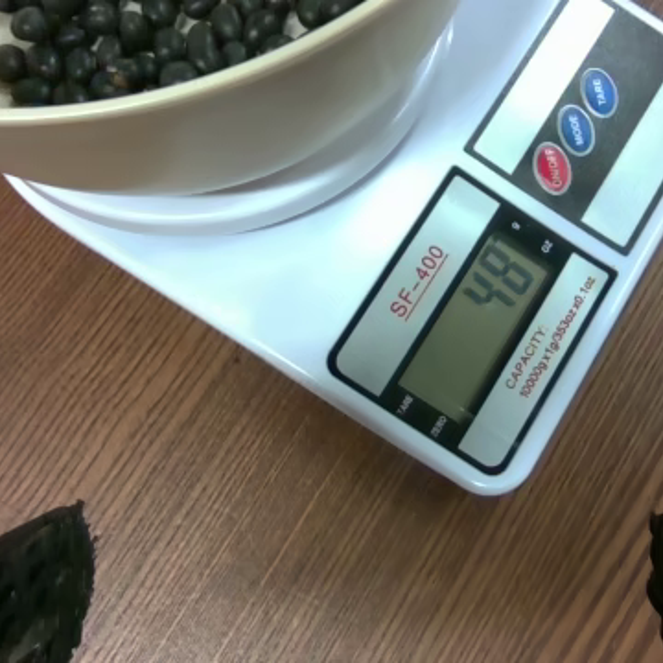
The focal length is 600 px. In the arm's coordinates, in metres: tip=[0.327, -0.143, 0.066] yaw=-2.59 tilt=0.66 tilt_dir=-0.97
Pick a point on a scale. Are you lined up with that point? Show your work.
Scale: at (417, 267)
Where the gripper would land if lowered vertically: (391, 506)
Error right in the image ≈ 0.007 m
Error up in the image ≈ 0.065 m
Image right, in the arm's axes = (cos(yaw), sin(yaw)) = (cos(-2.59), sin(-2.59)) = (-0.852, -0.524)
Image up, in the arm's axes = (-sin(yaw), cos(yaw)) = (0.524, -0.852)
Move = error right · image right + error up · image up = 0.007 · (-0.852, -0.524) + 0.065 · (0.524, -0.852) = (0.028, -0.059) m
New position = tip + move = (0.327, -0.143) + (0.028, -0.059) = (0.355, -0.202) m
Distance to move = √(0.028² + (-0.059)²) = 0.065 m
Lined up (within 0.02 m)? 0.065 ≥ 0.02, so no
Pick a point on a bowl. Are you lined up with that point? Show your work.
Bowl: at (196, 137)
Where the gripper would land if lowered vertically: (391, 506)
Error right in the image ≈ -0.029 m
Error up in the image ≈ 0.064 m
Image right, in the arm's axes = (cos(yaw), sin(yaw)) = (cos(-2.59), sin(-2.59)) = (-0.852, -0.524)
Image up, in the arm's axes = (-sin(yaw), cos(yaw)) = (0.524, -0.852)
Move = error right · image right + error up · image up = -0.029 · (-0.852, -0.524) + 0.064 · (0.524, -0.852) = (0.058, -0.039) m
New position = tip + move = (0.327, -0.143) + (0.058, -0.039) = (0.385, -0.182) m
Distance to move = √(0.058² + (-0.039)²) = 0.070 m
Lined up (within 0.02 m)? 0.070 ≥ 0.02, so no
